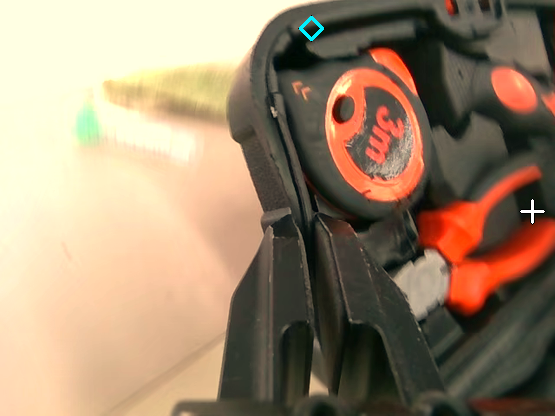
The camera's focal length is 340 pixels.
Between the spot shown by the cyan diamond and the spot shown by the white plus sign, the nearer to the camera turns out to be the spot shown by the cyan diamond.
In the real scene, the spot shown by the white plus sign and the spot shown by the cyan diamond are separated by 138 mm, point to point.
